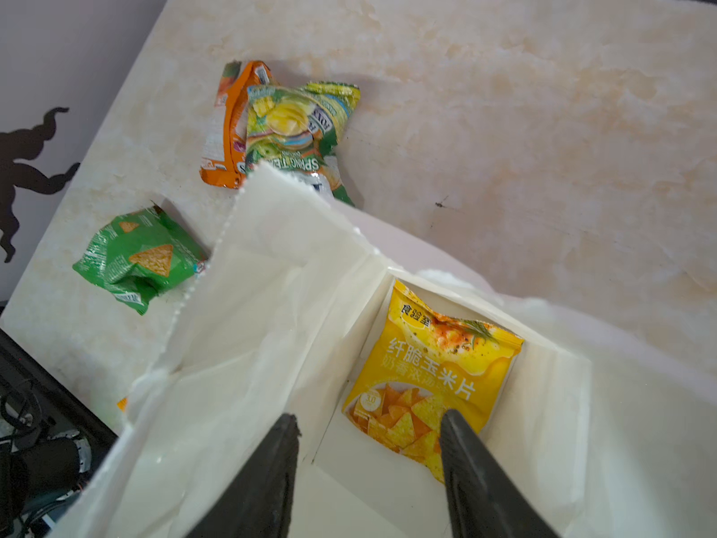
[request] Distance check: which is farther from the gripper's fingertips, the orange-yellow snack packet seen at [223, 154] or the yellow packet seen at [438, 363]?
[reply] the orange-yellow snack packet
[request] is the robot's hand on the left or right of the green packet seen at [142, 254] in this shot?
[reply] right
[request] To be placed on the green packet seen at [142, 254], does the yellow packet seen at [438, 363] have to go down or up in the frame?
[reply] up
